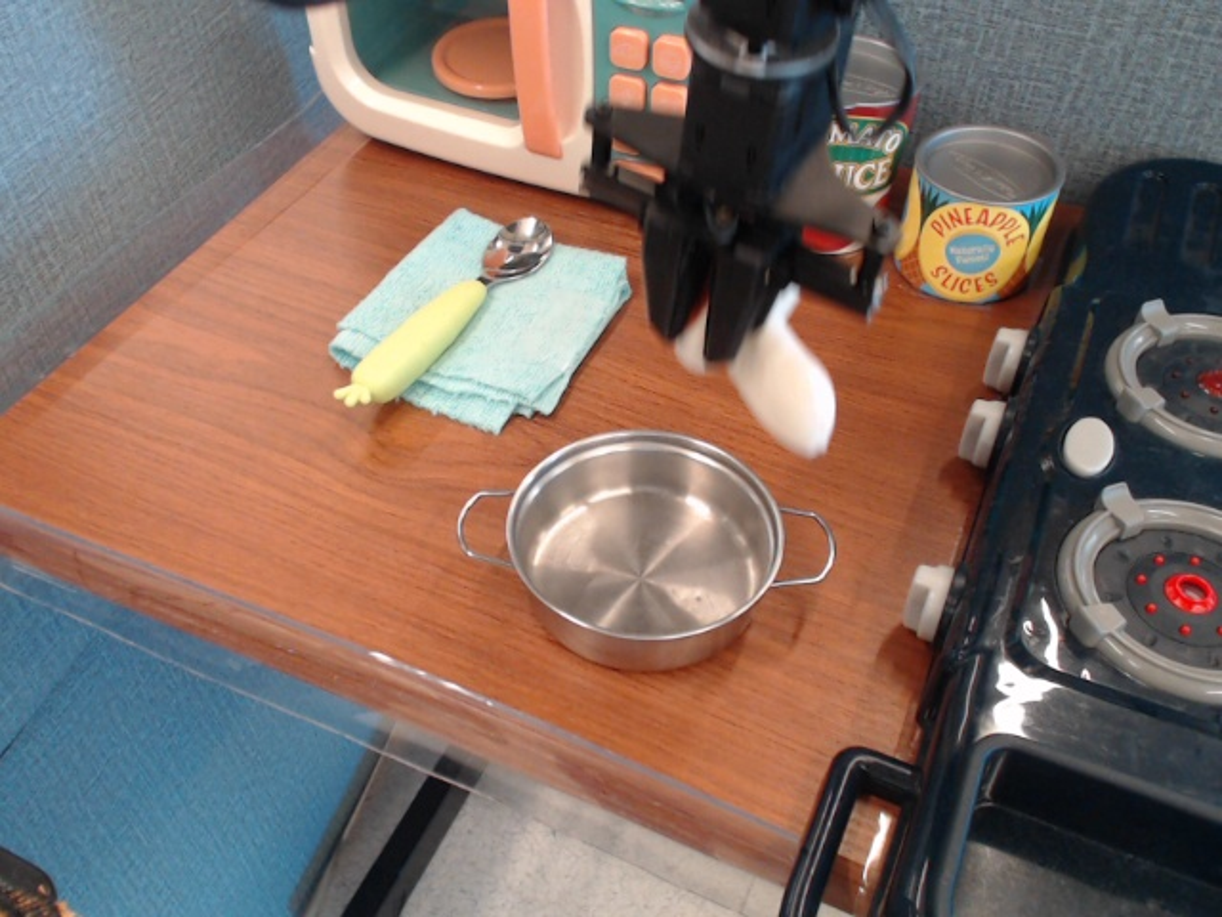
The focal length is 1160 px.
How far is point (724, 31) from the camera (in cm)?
30.1
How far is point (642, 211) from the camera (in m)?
0.352
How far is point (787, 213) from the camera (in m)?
0.327
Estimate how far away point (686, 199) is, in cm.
35.4
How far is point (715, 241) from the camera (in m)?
0.355
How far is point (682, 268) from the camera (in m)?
0.366
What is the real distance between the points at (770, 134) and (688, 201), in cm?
4.8
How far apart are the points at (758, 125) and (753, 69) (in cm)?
2.1
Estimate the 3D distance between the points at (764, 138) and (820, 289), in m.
0.052
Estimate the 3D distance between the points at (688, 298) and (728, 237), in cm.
3.7
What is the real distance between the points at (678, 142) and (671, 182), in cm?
1.2
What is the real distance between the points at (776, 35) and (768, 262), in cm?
6.8
